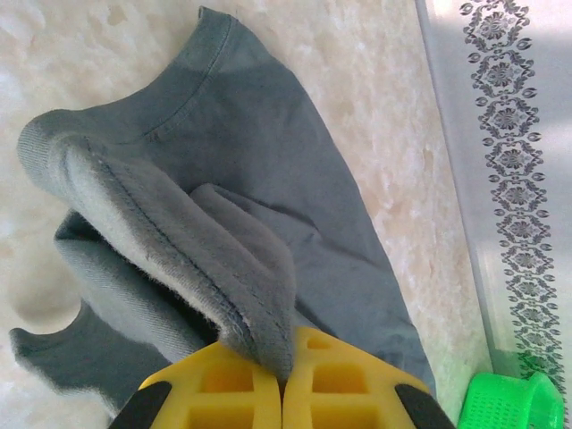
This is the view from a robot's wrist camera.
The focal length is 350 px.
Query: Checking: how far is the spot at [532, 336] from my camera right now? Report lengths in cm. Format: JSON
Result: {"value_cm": 62.9}
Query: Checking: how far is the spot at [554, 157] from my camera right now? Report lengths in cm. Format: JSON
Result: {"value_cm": 45.6}
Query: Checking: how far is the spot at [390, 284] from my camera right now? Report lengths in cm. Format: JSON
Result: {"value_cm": 41.4}
